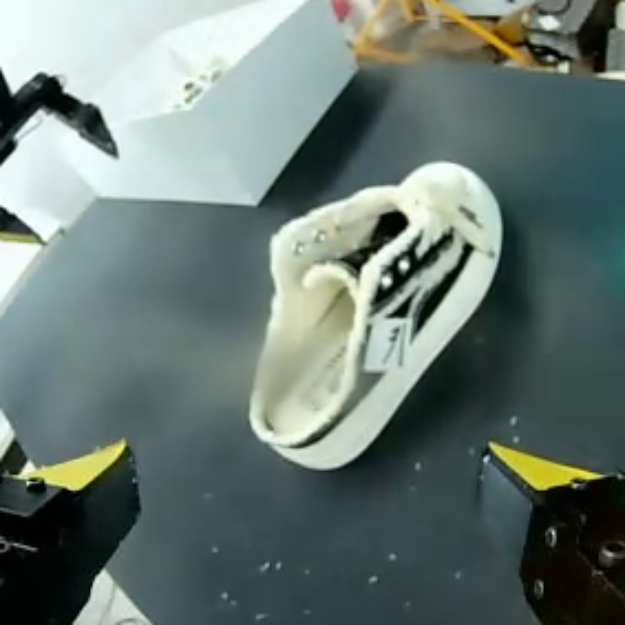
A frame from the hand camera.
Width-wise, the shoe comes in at 0.13 metres.
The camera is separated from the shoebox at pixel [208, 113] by 0.44 metres.
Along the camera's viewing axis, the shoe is 0.27 metres out.
